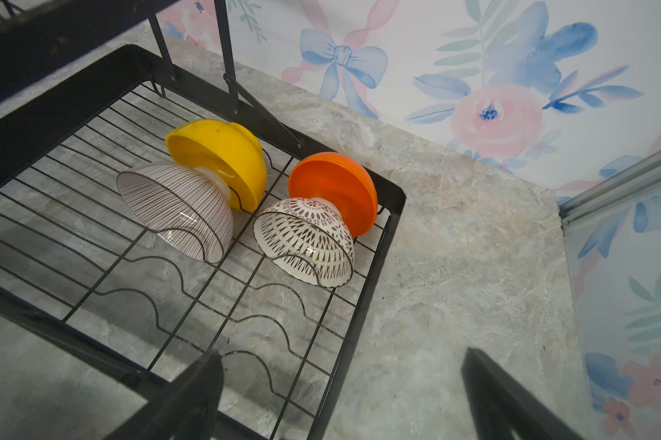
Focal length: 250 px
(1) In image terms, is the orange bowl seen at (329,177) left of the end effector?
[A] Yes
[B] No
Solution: A
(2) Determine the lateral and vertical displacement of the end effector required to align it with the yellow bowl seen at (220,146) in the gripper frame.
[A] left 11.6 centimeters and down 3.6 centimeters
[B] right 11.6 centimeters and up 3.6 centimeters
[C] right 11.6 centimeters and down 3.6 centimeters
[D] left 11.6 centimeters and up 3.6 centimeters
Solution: D
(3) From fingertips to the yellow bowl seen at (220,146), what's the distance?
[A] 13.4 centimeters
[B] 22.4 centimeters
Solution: B
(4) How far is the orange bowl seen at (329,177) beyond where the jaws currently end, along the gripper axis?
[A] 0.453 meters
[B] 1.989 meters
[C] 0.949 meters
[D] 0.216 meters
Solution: D
